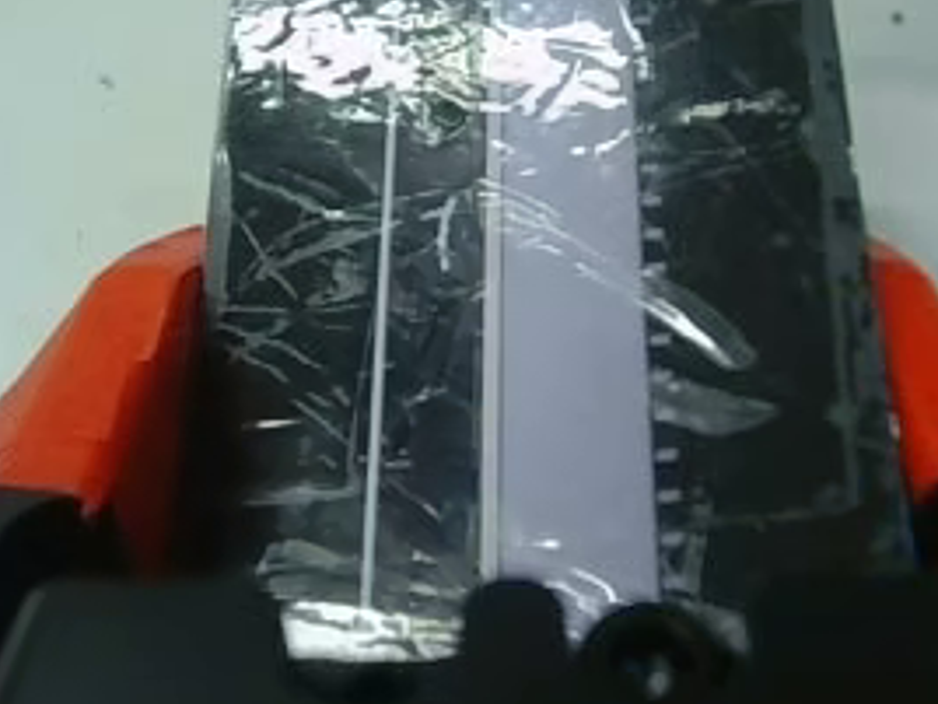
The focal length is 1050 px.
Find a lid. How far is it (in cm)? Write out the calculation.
Location: (547, 257)
Endpoints: (212, 231), (845, 138)
Span in pixels = √((845 - 212)² + (231 - 138)²) = 640 px
True span ≈ 6.6 cm
Depth = focal length × true span / span in pixels = 1050 × 6.6 / 640 = 10.8 cm
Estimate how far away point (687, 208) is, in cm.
10.4
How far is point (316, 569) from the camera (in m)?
0.095
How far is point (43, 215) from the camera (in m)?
0.162
